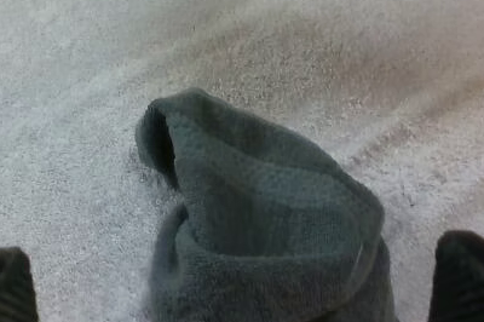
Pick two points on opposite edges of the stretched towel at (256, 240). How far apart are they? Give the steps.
True size ≈ 13.3 cm
Opposite edges: (155, 250), (380, 230)
Size in the image = √((380 − 155)² + (250 − 230)²) = 226 px
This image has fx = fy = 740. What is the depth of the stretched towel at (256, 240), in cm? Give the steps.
Distance = focal length × true size ÷ size in the image = 740 × 13.3 ÷ 226 = 43.5 cm
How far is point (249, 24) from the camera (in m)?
0.62
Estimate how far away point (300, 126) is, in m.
0.53
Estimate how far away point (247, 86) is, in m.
0.56
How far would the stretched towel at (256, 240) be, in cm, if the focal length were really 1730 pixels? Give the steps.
Distance = focal length × true size ÷ size in the image = 1730 × 13.3 ÷ 226 = 101.8 cm
